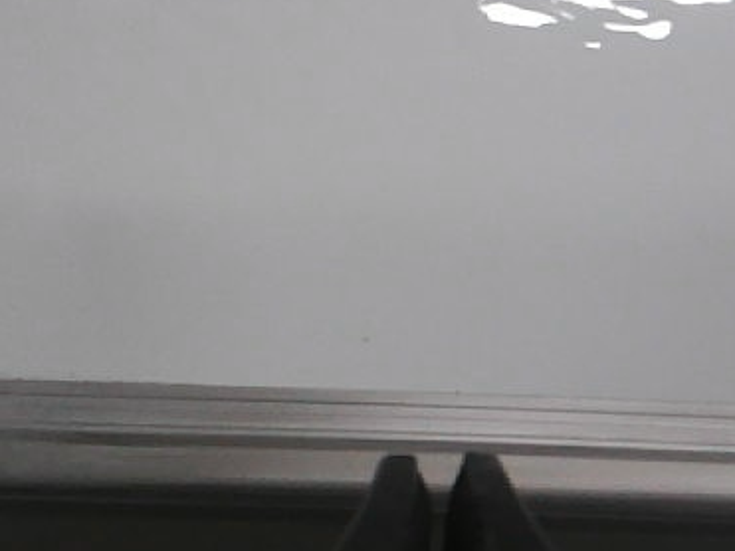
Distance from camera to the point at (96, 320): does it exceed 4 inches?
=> Yes.
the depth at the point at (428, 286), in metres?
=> 0.189
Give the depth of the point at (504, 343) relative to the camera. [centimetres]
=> 18.7
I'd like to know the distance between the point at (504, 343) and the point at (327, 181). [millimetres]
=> 47
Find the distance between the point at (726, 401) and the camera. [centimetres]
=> 18.3
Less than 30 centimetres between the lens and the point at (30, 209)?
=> Yes.
